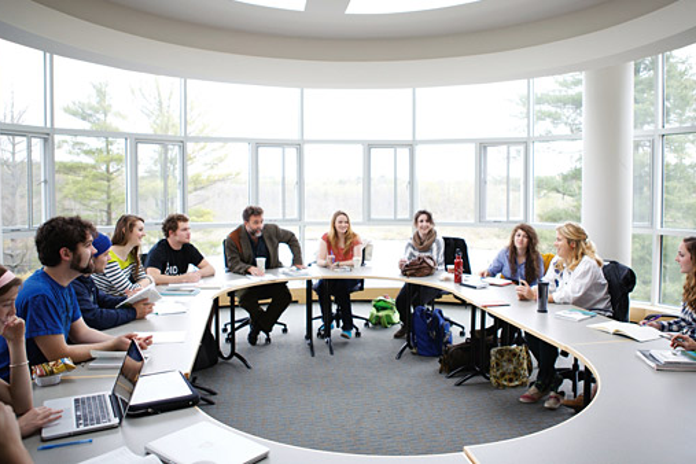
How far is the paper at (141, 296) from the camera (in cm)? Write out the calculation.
Edges: (116, 307), (156, 286)
Physical size parallel to the image plane ~ 27.4 cm
Size in the image = sqrt((156 - 116)**2 + (307 - 286)**2) = 45 px
Focal length ~ 500 px
Distance from the camera = focal length * physical size / size in the image = 500 * 27.4 / 45 = 304.4 cm
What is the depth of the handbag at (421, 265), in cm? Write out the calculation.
Edges: (401, 268), (436, 266)
Physical size parallel to the image plane ~ 33.7 cm
Size in the image = sqrt((436 - 401)**2 + (268 - 266)**2) = 35 px
Distance from the camera = focal length * physical size / size in the image = 500 * 33.7 / 35 = 481.4 cm
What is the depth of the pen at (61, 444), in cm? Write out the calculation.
Edges: (37, 448), (92, 439)
Physical size parallel to the image plane ~ 16.9 cm
Size in the image = sqrt((92 - 37)**2 + (448 - 439)**2) = 56 px
Distance from the camera = focal length * physical size / size in the image = 500 * 16.9 / 56 = 150.9 cm
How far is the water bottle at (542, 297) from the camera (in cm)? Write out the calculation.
Edges: (543, 281), (541, 313)
Physical size parallel to the image plane ~ 21.3 cm
Size in the image = sqrt((543 - 541)**2 + (313 - 281)**2) = 32 px
Distance from the camera = focal length * physical size / size in the image = 500 * 21.3 / 32 = 332.8 cm
